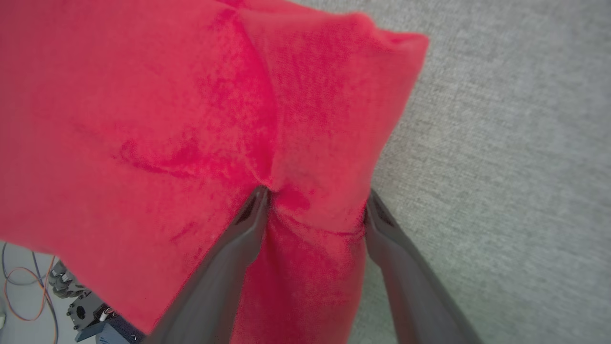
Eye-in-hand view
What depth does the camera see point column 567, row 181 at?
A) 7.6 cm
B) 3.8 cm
A
